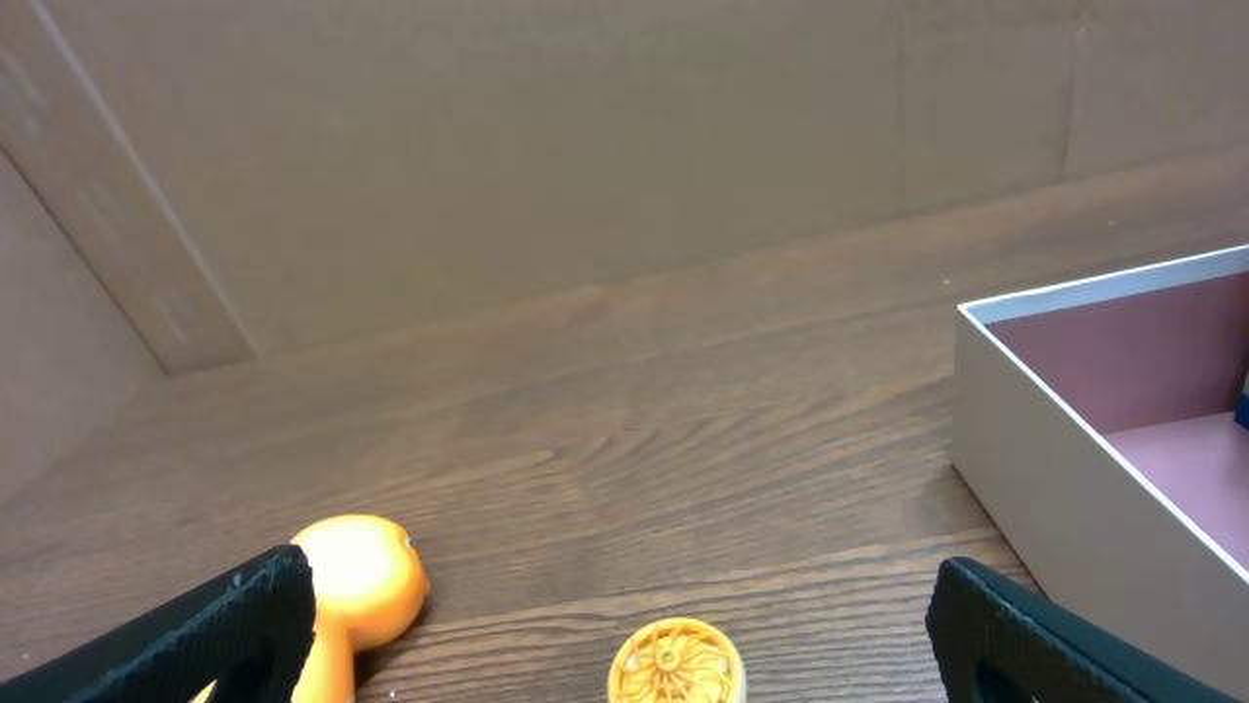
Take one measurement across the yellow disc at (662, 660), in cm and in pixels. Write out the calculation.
Actual span ≈ 4.8 cm
Endpoints: (613, 660), (740, 660)
Apparent span = 740 - 613 = 127 px
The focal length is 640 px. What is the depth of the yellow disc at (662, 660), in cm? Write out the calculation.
Distance from the camera = focal length * actual span / apparent span = 640 * 4.8 / 127 = 24.2 cm
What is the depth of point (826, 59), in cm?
52.0
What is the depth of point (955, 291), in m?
0.46
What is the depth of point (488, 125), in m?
0.54
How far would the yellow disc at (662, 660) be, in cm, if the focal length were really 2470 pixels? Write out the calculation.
Distance from the camera = focal length * actual span / apparent span = 2470 * 4.8 / 127 = 93.4 cm
